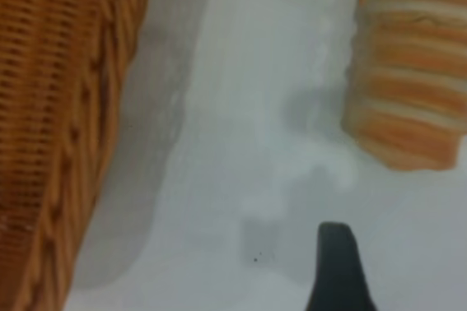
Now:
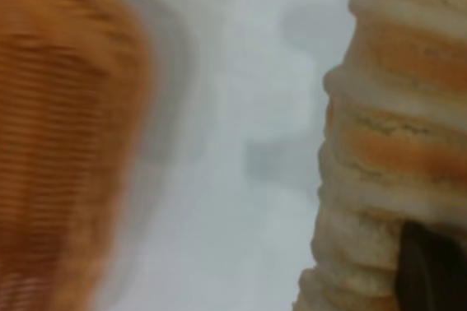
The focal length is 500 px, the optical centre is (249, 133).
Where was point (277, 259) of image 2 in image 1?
[311, 195]
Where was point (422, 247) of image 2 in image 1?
on the gripper
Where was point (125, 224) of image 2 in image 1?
[127, 170]
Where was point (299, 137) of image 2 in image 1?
[320, 44]
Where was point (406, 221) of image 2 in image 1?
moved
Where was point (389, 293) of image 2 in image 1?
moved
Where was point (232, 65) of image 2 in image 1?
out of view
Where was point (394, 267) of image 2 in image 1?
moved
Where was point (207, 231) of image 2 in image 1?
[224, 169]
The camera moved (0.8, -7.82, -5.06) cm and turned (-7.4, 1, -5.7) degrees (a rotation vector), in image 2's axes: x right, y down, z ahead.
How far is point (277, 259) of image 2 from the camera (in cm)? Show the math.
In image 1: (311, 195)
Lens distortion: small
Without the rotation = (311, 195) rotated by (7.4, -1, 5.7) degrees = (298, 136)
Disparity in y = 136 - 259 = -123 px
Pixels from centre = 136 - 133 = 3 px
Depth = (focal length * move down - pixels from centre * move ahead) / disparity = (500 * (-7.82) - 3 * (-5.06)) / (-123) = (-3910 - (-15.18)) / (-123) = -3894.82 / (-123) = 31.7 cm
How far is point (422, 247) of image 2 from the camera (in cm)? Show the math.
In image 1: it moves with the camera, so can't triangulate
Depth ~ 10.8 cm
